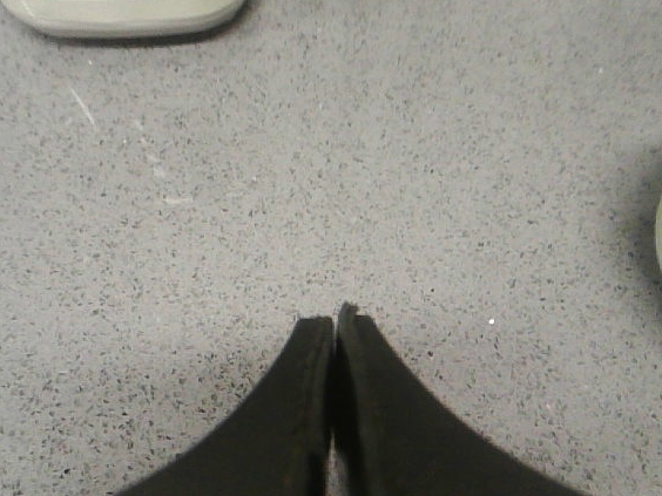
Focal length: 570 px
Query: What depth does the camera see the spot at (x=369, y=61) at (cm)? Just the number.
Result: 35.4
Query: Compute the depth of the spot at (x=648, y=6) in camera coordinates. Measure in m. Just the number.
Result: 0.384
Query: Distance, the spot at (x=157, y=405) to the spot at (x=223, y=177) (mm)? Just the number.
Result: 122
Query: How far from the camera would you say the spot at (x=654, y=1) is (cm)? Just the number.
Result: 38.6
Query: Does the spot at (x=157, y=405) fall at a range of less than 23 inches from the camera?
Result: yes
